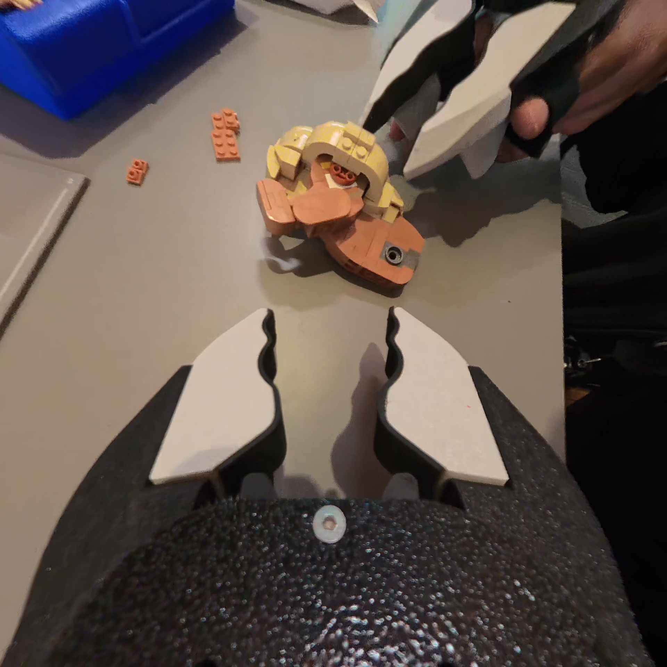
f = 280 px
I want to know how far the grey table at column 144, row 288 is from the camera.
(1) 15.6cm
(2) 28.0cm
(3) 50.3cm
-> 1
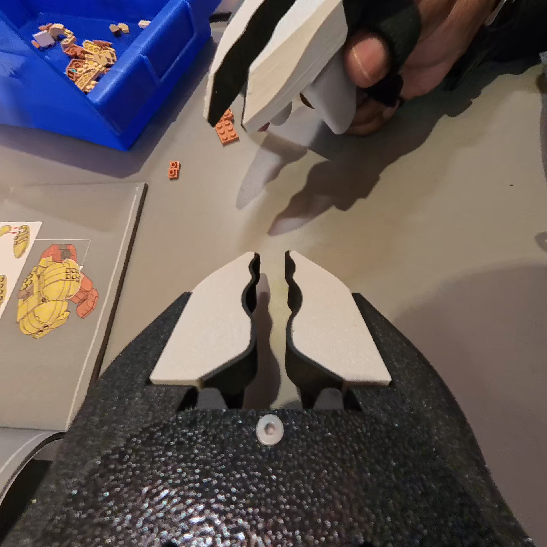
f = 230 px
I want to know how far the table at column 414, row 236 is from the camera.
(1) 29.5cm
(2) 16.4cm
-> 2
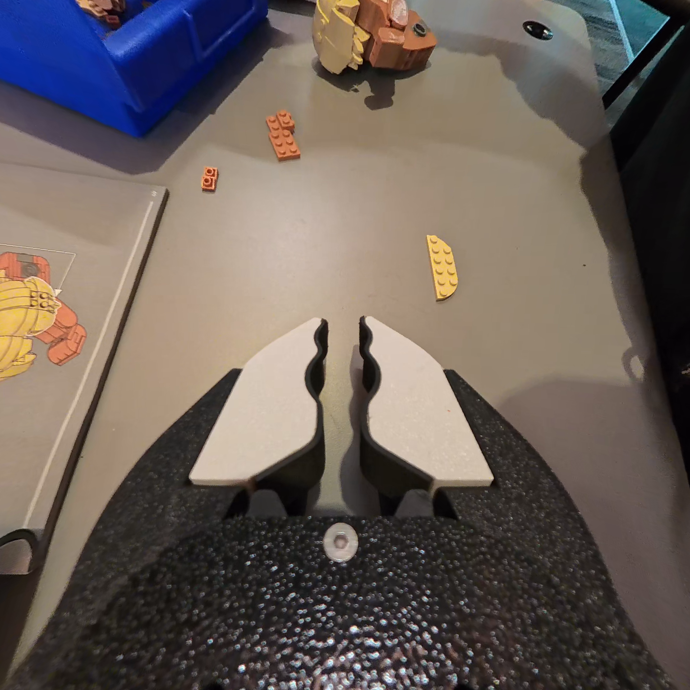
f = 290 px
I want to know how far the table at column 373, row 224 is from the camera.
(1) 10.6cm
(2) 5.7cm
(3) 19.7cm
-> 3
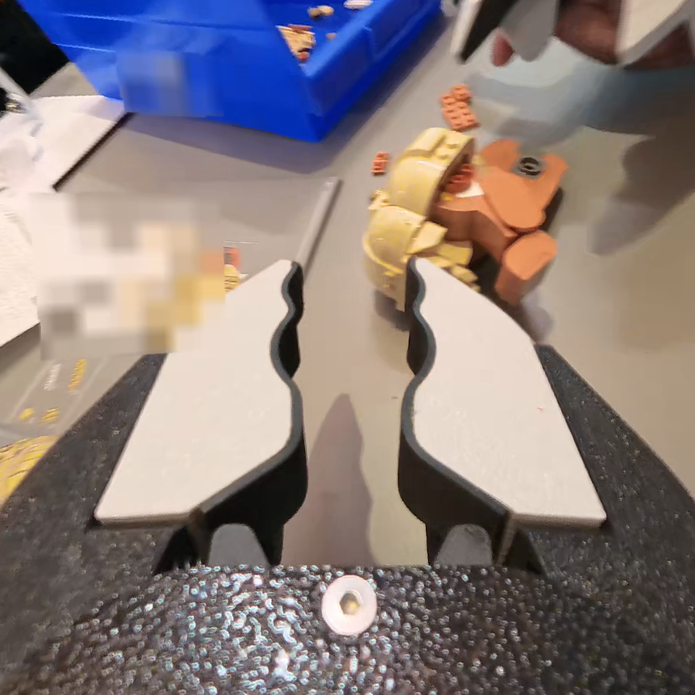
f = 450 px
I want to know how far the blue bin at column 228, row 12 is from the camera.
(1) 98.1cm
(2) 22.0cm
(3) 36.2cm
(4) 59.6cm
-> 2
